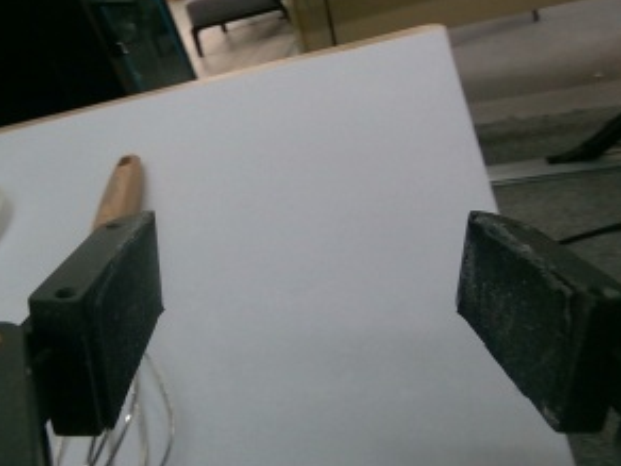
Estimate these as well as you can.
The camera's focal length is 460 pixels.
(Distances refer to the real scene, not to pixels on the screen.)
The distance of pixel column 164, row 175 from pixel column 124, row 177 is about 3 cm.
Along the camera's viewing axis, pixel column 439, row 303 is 17 cm out.
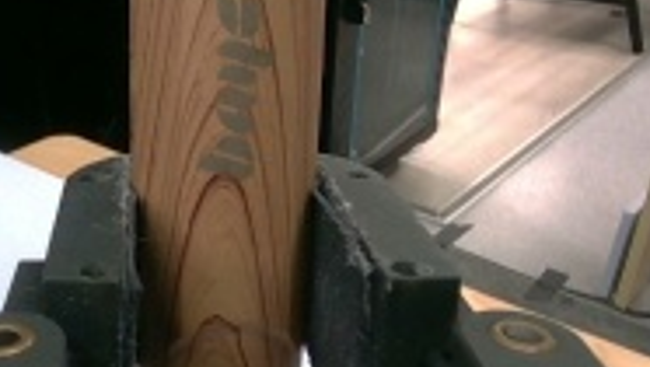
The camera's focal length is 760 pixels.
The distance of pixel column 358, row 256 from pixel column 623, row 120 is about 265 cm.
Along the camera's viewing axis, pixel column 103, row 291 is 7 cm out.
